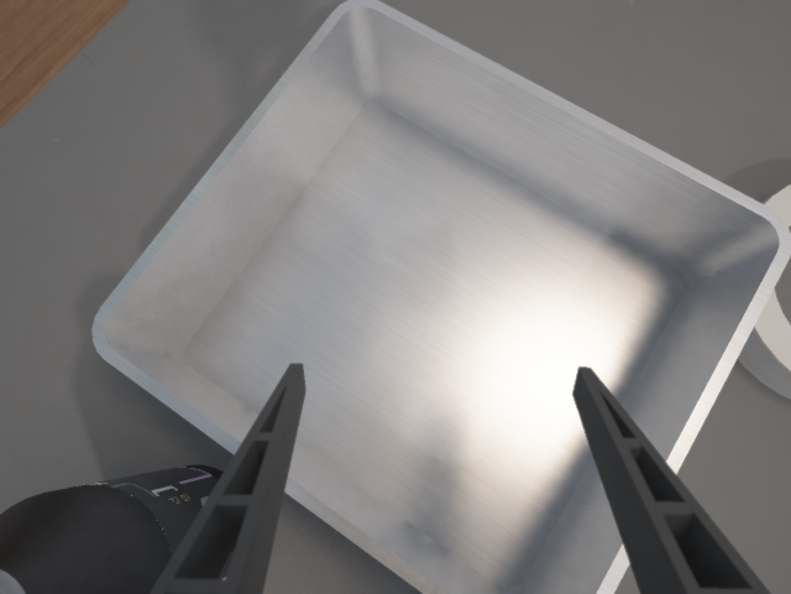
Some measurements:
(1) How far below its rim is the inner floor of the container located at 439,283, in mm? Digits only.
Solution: 66
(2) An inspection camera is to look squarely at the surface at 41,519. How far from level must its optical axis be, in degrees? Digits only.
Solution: 29
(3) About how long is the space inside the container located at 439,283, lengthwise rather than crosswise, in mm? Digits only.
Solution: 182
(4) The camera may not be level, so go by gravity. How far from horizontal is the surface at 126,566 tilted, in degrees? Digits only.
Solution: 60
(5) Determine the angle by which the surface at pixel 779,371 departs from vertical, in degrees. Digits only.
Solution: 1
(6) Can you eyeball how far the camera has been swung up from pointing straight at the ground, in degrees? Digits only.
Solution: 13
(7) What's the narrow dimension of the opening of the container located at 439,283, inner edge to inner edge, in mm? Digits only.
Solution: 162
